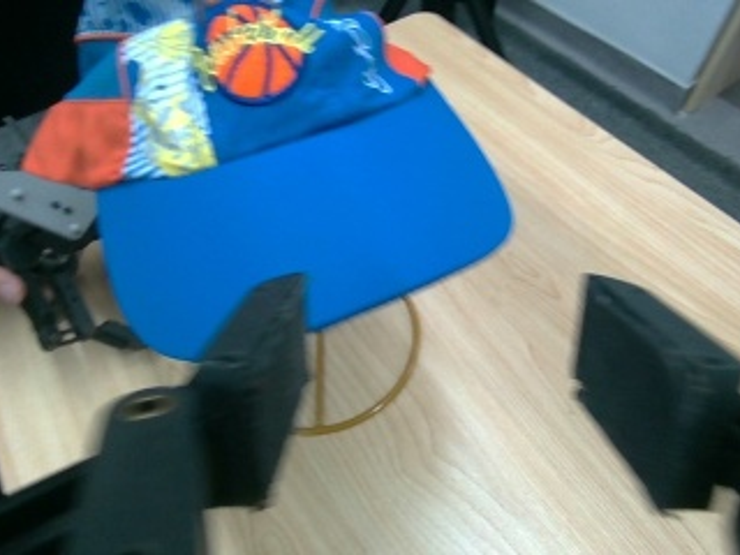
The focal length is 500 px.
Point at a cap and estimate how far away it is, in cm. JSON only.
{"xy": [262, 135], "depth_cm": 16.9}
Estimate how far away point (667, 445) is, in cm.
7.2
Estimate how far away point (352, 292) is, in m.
0.141
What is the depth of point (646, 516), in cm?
31.9
